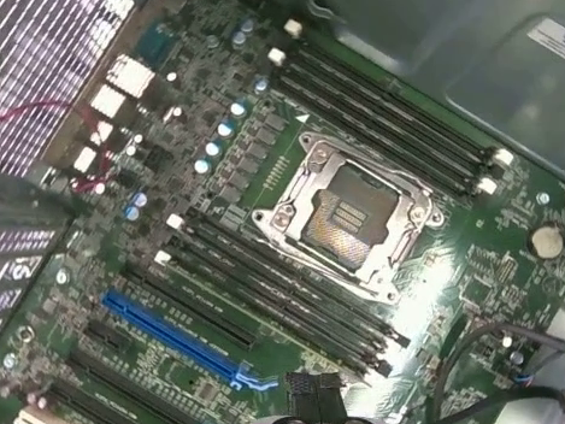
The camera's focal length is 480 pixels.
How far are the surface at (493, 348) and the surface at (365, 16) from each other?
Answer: 209 mm.
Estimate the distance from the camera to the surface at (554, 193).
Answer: 298 mm.
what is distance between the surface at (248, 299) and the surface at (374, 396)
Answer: 98 mm.
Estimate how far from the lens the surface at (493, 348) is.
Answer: 283 mm.
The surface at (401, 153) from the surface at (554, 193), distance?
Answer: 103 mm.
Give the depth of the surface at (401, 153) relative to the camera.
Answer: 295 mm.
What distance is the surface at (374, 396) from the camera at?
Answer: 289 mm.
